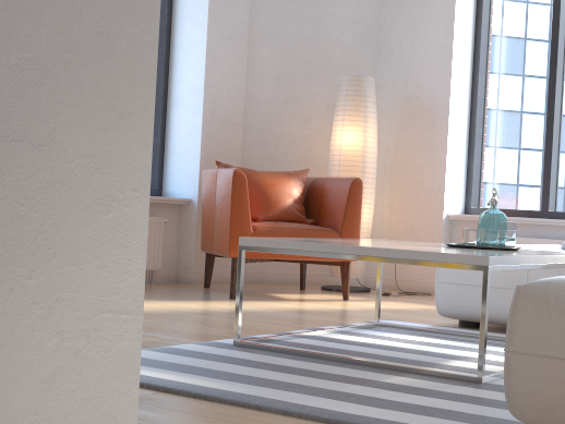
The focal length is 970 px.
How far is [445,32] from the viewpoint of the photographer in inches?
277

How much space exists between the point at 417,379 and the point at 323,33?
4.52 metres

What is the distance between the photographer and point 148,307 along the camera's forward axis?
524 centimetres

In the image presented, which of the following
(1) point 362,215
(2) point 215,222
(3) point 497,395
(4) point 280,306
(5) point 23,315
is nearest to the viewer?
(5) point 23,315

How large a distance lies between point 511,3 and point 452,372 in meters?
4.51

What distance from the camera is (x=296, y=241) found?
146 inches

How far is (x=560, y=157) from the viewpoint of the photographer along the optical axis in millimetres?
6958

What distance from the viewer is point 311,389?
9.82 feet

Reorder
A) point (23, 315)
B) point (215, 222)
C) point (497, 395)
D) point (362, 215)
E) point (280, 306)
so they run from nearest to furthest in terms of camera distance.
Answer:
point (23, 315) < point (497, 395) < point (280, 306) < point (215, 222) < point (362, 215)

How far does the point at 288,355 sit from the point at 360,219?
8.54ft

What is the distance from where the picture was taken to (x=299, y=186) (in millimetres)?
6485

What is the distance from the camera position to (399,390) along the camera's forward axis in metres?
3.03

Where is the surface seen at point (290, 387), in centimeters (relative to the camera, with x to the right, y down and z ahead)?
(3, 55, 301)

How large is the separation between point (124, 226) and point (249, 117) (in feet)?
21.3

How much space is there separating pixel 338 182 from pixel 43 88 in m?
5.62

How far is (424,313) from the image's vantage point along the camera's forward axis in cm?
562

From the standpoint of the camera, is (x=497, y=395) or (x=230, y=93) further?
(x=230, y=93)

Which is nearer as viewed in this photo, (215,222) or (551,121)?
(215,222)

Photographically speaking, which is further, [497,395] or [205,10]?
[205,10]

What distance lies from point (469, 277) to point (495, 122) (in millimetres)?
2718

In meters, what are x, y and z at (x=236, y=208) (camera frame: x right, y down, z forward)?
(-0.27, -0.02, 5.88)

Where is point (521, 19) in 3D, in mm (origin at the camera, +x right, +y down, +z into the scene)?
(1805, -1461, 7177)

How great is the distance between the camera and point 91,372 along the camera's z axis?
2.56ft
